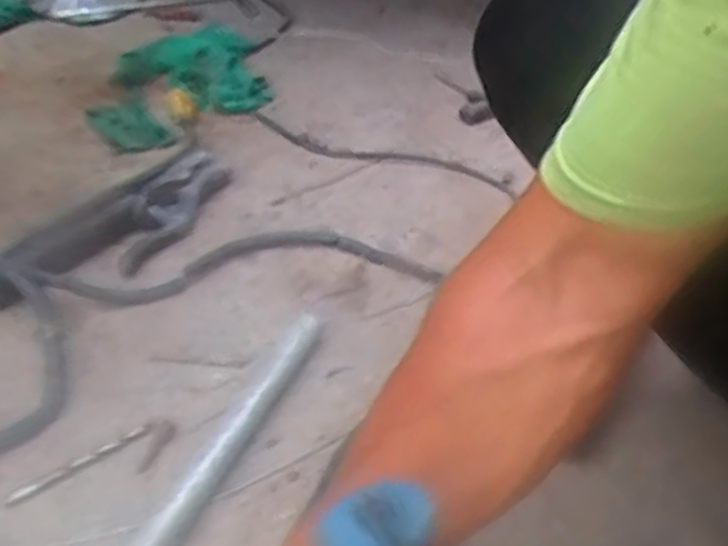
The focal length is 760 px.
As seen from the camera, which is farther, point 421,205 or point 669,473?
point 421,205

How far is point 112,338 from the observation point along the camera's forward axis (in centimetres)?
66.6

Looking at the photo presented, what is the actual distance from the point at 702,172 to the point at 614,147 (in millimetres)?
32

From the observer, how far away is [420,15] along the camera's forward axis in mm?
1269

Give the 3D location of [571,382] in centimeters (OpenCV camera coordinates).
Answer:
(9.3, 4.9, 34.5)

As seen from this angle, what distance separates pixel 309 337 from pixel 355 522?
0.37 metres

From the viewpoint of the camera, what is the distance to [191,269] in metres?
0.73

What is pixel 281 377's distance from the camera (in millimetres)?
621

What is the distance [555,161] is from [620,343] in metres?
0.09

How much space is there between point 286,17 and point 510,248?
3.229 ft

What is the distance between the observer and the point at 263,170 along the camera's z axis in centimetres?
87.8

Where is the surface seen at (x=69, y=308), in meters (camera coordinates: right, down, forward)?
(-0.264, 0.032, 0.677)

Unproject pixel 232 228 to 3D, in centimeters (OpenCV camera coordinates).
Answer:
(-13.5, -4.6, 77.9)

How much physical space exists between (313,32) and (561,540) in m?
0.90

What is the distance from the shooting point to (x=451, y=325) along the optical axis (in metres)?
0.35

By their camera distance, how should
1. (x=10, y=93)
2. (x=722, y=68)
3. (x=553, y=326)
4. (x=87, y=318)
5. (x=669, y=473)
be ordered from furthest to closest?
(x=10, y=93), (x=87, y=318), (x=669, y=473), (x=553, y=326), (x=722, y=68)

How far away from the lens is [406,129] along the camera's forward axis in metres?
0.99

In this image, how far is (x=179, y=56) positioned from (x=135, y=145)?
205 millimetres

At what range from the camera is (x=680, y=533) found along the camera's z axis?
0.55 metres

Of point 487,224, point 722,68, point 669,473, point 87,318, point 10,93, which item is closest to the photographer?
point 722,68

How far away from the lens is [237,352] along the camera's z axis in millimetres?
668

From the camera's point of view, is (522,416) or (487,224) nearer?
(522,416)

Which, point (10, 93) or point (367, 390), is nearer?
point (367, 390)
